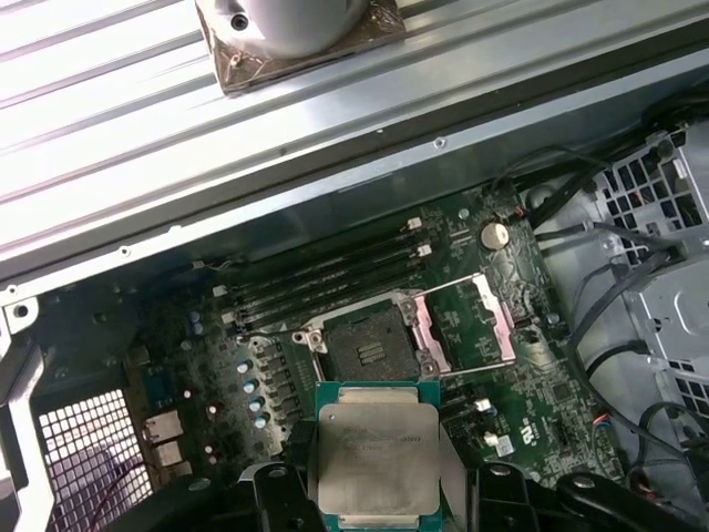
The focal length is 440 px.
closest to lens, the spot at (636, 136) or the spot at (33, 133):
the spot at (636, 136)
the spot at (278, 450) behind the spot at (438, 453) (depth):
0.16 m
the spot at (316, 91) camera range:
0.36 m
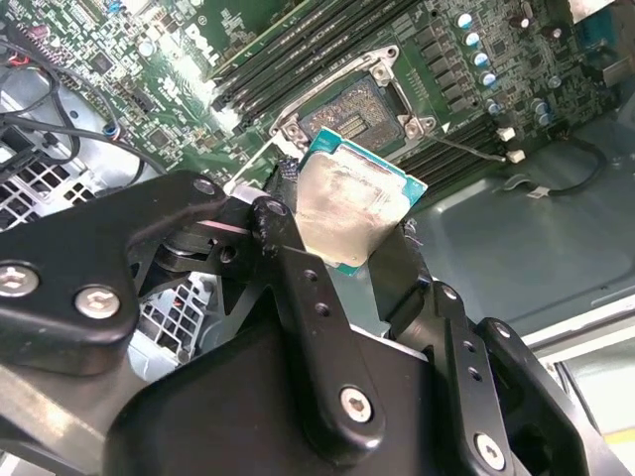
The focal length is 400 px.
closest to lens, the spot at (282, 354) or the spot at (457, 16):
the spot at (282, 354)
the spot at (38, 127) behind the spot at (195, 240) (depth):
0.16 m
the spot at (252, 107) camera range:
0.27 m
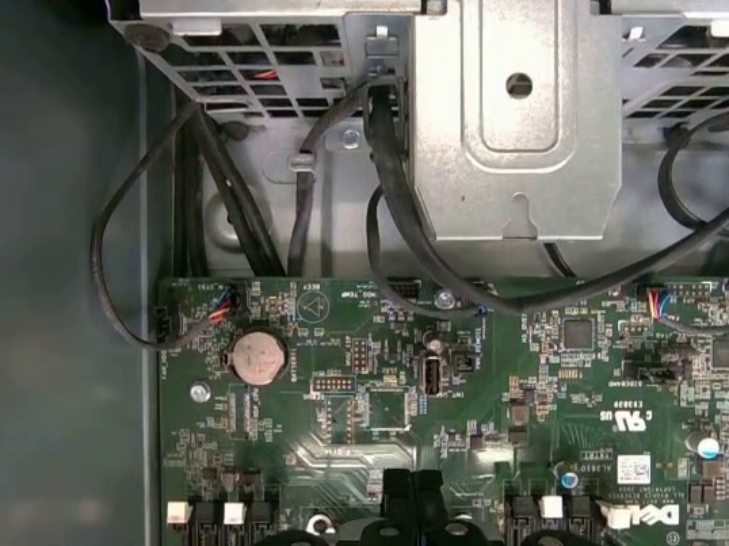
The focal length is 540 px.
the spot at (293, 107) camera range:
0.20 m
